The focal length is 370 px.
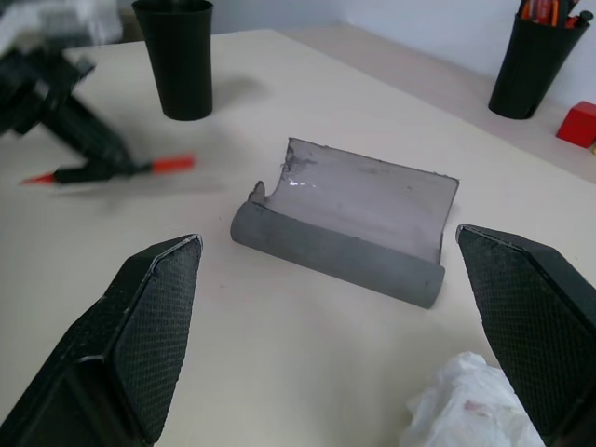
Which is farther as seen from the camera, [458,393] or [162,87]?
[162,87]

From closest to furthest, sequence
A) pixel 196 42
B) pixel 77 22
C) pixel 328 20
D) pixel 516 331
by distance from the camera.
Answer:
pixel 516 331
pixel 77 22
pixel 196 42
pixel 328 20

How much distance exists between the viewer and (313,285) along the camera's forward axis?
0.26m

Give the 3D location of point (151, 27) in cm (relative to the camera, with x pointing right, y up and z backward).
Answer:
(-13.8, 19.0, -35.3)

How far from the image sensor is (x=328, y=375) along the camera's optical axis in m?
0.21

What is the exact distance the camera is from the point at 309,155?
0.33 m

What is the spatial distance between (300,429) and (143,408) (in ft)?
0.49

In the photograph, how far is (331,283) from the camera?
265 mm

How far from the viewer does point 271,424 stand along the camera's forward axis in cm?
19.0

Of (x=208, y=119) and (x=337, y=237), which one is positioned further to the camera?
(x=208, y=119)

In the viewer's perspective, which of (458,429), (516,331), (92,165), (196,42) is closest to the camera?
(516,331)

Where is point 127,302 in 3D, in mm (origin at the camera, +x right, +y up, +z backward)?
(-29, -13, -63)

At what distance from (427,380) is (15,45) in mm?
305

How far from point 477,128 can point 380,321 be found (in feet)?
1.14

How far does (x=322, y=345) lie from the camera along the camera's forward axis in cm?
22.5

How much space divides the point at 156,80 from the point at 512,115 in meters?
0.46

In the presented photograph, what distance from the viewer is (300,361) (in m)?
0.22

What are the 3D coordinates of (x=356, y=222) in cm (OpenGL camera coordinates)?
(5.3, 0.1, -31.0)

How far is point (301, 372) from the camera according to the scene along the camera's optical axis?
211 mm

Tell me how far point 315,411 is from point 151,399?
0.15 meters

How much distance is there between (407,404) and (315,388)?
50 millimetres

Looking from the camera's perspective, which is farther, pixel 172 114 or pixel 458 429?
pixel 172 114

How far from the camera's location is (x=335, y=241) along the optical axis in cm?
25.7
